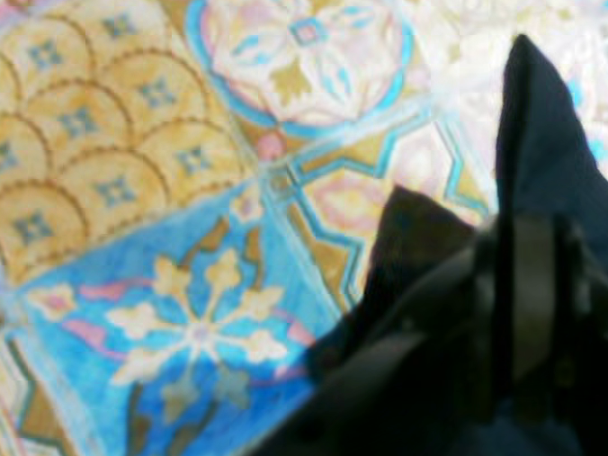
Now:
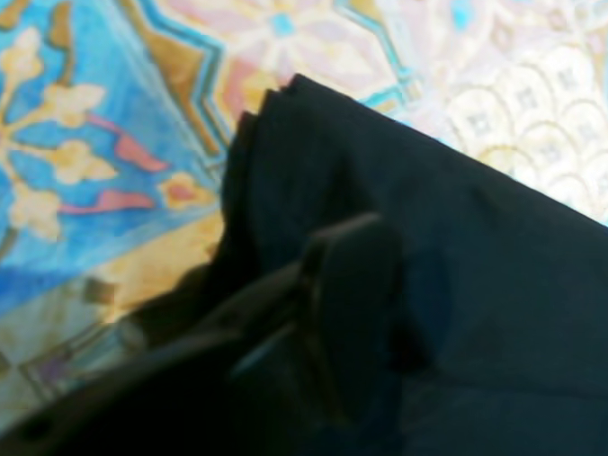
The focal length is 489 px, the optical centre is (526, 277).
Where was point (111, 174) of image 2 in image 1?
[284, 352]
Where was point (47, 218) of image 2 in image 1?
[239, 391]
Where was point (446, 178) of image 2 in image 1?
hidden
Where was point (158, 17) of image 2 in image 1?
[320, 230]
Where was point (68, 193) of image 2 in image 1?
[255, 370]
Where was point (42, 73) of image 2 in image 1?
[240, 282]
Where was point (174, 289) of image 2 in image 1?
hidden
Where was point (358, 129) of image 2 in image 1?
hidden
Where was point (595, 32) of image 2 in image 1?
out of view
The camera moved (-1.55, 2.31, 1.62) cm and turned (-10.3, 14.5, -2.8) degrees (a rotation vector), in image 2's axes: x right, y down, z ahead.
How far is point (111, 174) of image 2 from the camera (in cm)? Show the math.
In image 1: (284, 352)
Lens distortion: small
Corrected for the turn = (284, 352) rotated by (10.3, -14.5, 2.8) degrees = (105, 251)
Parallax in y = 251 - 174 = 77 px
Pixels from centre = 251 - 277 = -26 px
Depth = (focal length * move down - pixels from centre * move ahead) / parallax = (489 * 2.31 - (-26) * 1.62) / 77 = (1129.59 - (-42.12)) / 77 = 1171.71 / 77 = 15.2 cm
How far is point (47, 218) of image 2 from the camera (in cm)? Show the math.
In image 1: (239, 391)
Lens distortion: too large to triangulate
Estimated depth: about 14.1 cm
